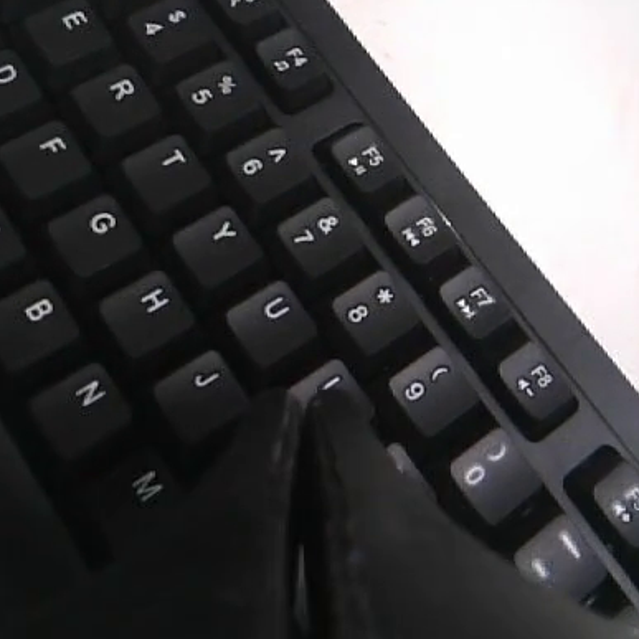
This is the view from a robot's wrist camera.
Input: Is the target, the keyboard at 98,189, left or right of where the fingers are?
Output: Left.
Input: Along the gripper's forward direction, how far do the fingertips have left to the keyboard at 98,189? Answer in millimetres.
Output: 57 millimetres.
